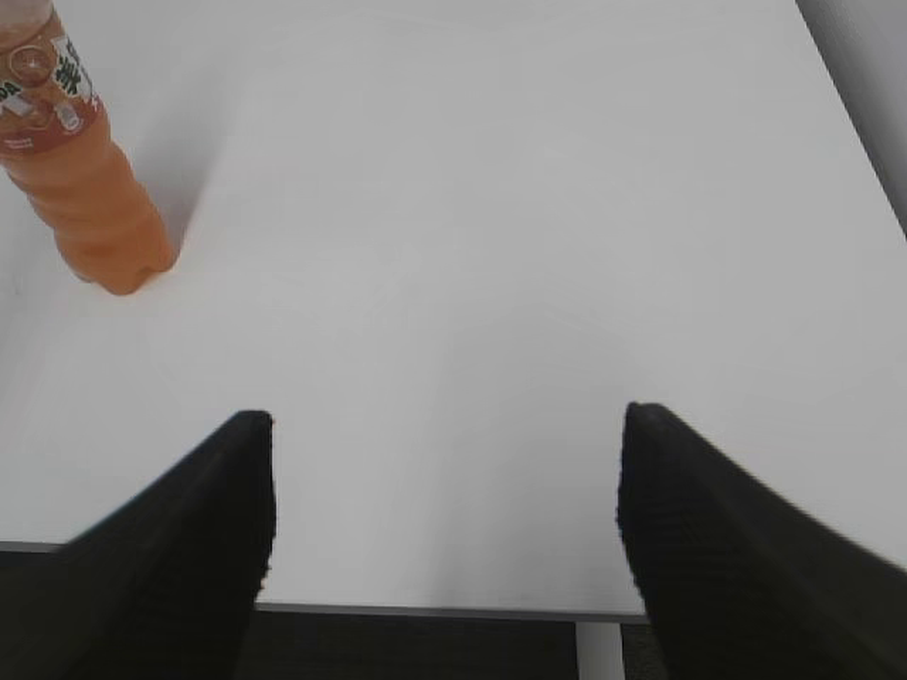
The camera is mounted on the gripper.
In the photo, the bottle at <85, 183> is found to the left of the gripper.
